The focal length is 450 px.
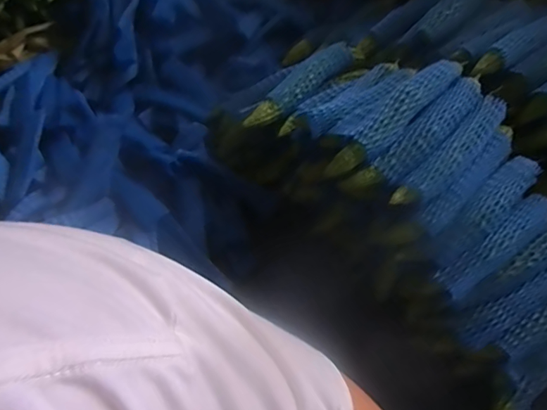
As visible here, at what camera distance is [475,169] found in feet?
2.337

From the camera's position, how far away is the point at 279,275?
0.865m

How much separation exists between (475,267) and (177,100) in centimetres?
70.8

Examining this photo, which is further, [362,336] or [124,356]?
[362,336]

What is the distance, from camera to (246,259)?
872mm

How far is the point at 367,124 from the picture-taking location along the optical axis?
678mm

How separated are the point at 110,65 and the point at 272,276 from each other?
644 millimetres

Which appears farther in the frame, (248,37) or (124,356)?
(248,37)

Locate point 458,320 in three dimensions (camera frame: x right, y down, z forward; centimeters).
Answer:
(27.8, 17.3, 70.8)

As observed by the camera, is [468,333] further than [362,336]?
No

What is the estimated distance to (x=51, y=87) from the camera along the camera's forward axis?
1075 mm

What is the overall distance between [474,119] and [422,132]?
10.4cm

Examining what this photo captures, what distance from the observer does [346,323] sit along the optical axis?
32.59 inches

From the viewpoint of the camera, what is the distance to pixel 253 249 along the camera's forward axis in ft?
2.866

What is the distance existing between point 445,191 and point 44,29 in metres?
1.133

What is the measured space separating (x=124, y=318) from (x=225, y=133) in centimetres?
77.4

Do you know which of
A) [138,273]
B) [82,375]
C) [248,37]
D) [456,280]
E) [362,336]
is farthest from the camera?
[248,37]

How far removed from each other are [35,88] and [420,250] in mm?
965

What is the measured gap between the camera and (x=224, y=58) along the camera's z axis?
3.499 ft

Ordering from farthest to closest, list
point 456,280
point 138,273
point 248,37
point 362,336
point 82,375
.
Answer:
point 248,37 → point 362,336 → point 456,280 → point 138,273 → point 82,375

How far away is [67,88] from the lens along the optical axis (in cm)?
108.1

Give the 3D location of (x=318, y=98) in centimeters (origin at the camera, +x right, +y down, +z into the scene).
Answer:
(8.5, -20.3, 85.4)

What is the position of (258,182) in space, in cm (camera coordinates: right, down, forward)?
(-3.3, -4.8, 93.6)
